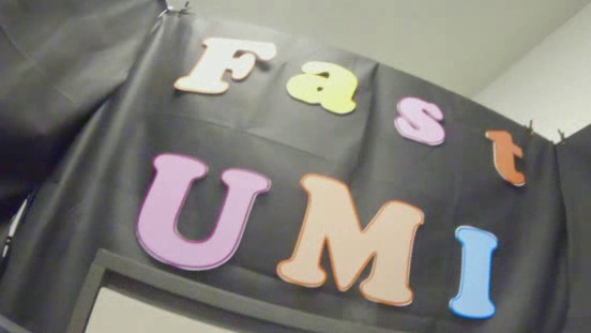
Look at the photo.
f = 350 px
camera-to-black cloth wall near (x=351, y=132) distance: 77 cm
the spot at pixel (x=115, y=149) or the spot at pixel (x=298, y=25) farther away: The spot at pixel (x=298, y=25)
the spot at pixel (x=322, y=251) depth value: 58 cm
depth of the spot at pixel (x=359, y=2): 157 cm
the black cloth wall near (x=351, y=132) to the spot at pixel (x=115, y=149) dist: 51 cm
farther one between the spot at pixel (x=336, y=33) and the spot at pixel (x=364, y=153): The spot at pixel (x=336, y=33)
Euclidean the spot at pixel (x=336, y=33)–the spot at pixel (x=107, y=88): 134 cm
